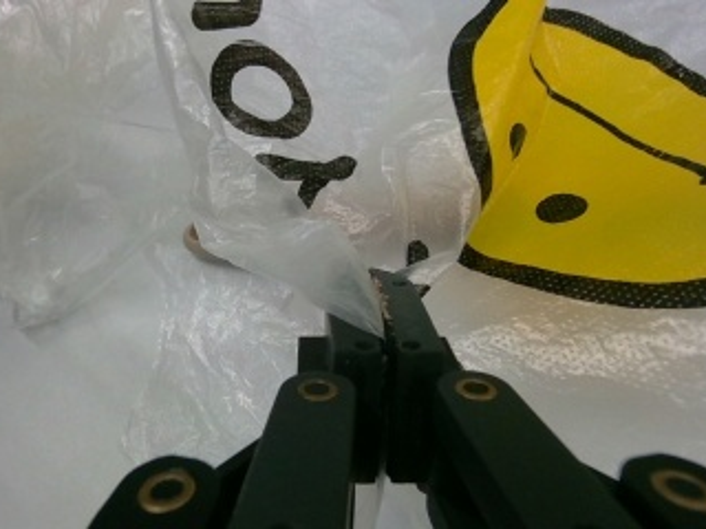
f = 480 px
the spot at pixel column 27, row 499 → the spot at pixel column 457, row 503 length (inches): 7.5
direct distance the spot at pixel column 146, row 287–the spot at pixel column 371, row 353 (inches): 5.7
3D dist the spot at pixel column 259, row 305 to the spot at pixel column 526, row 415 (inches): 5.2
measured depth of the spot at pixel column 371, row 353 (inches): 3.1
